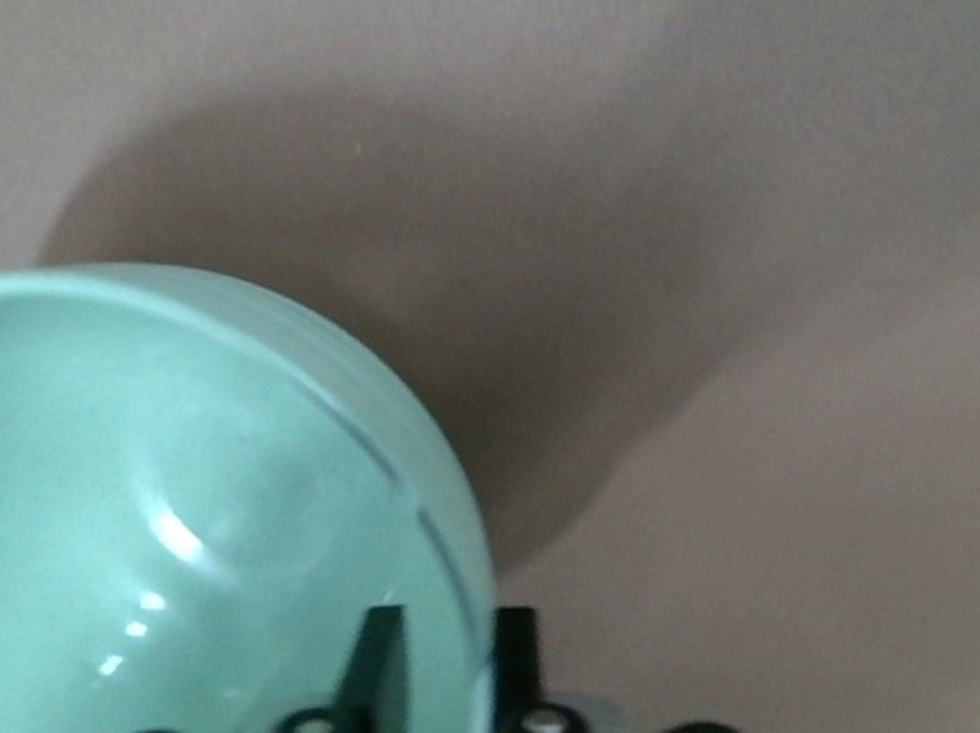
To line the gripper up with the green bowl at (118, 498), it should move 2.8 inches left and 0.8 inches up.
